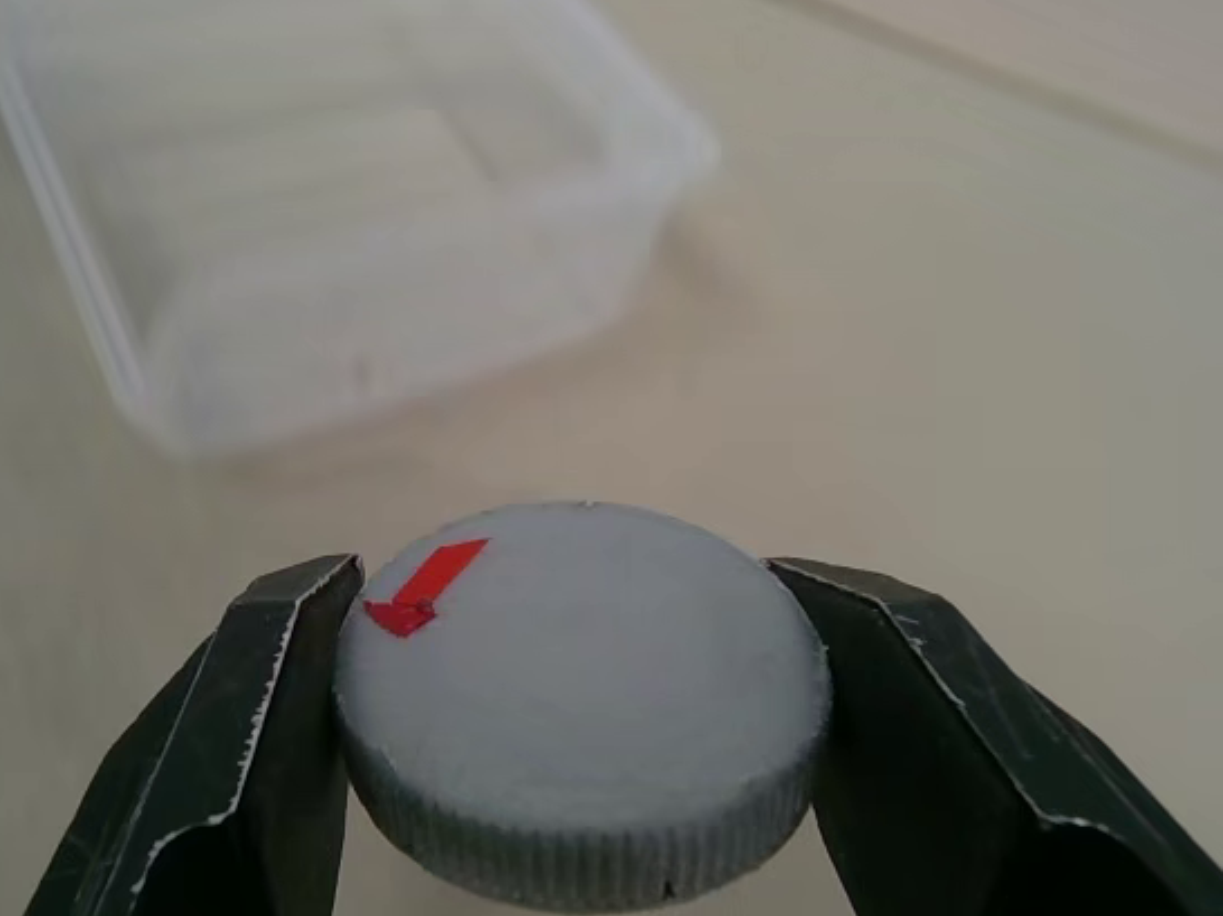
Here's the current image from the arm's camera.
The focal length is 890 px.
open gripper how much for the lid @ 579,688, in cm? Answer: 4.4
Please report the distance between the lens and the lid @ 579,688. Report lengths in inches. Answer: 3.1
